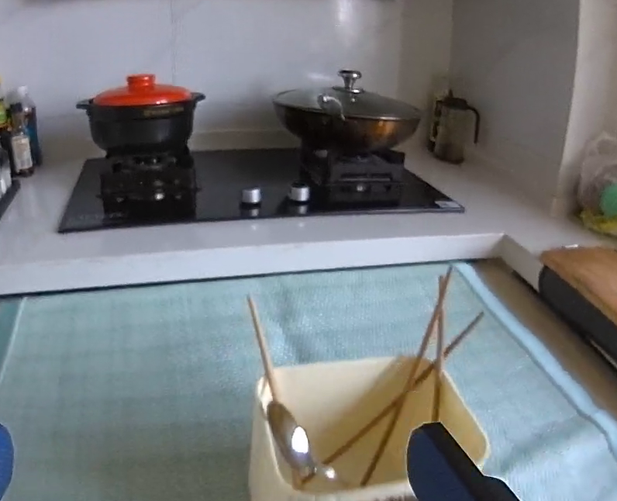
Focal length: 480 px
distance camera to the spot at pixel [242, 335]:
0.610 m
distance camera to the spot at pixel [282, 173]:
1.033 m
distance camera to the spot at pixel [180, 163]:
0.917 m
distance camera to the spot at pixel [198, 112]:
1.170 m
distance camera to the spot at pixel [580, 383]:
0.584 m
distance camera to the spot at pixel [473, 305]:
0.737 m
